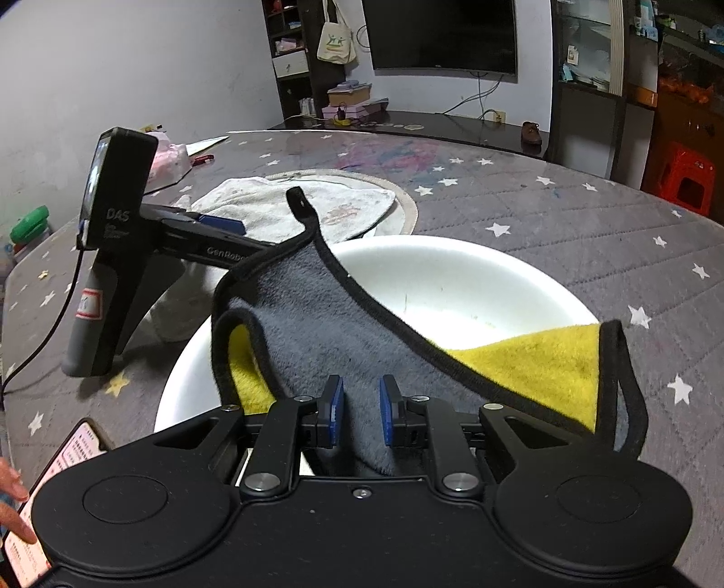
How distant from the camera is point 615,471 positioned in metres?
0.047

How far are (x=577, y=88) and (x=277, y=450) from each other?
1979 millimetres

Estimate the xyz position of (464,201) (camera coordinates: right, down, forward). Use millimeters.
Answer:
(110, -108, 350)

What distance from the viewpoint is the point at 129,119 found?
57.36 inches

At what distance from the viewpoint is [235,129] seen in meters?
2.146

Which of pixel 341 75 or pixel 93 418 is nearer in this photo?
pixel 93 418

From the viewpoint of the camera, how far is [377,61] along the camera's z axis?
6.845ft

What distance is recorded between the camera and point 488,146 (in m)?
1.598

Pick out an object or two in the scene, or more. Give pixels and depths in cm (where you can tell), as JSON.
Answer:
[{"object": "white bowl", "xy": [453, 281], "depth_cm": 21.7}, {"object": "phone", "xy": [74, 452]}]

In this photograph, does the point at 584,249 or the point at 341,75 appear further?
the point at 341,75

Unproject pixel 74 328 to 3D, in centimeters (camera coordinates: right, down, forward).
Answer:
(-22.2, 2.2, 18.8)

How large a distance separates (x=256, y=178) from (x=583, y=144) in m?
2.015

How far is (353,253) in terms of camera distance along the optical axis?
224 mm

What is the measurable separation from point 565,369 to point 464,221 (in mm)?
206

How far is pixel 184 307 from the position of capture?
10.61 inches

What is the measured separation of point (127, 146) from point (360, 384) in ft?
0.626

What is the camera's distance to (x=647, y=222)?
296 millimetres

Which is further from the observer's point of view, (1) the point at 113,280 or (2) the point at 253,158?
(2) the point at 253,158
